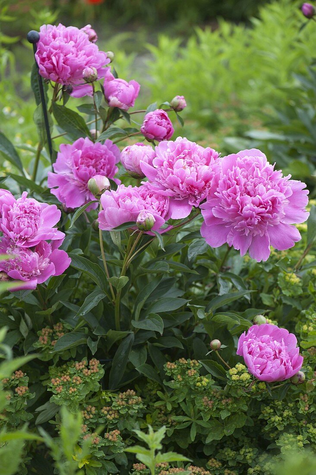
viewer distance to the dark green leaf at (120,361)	119.8 cm
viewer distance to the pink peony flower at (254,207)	103.7 cm
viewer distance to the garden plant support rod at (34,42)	117.2 cm
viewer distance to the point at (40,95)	126.1 cm
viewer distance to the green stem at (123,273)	111.5 cm
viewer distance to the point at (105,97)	122.9 cm
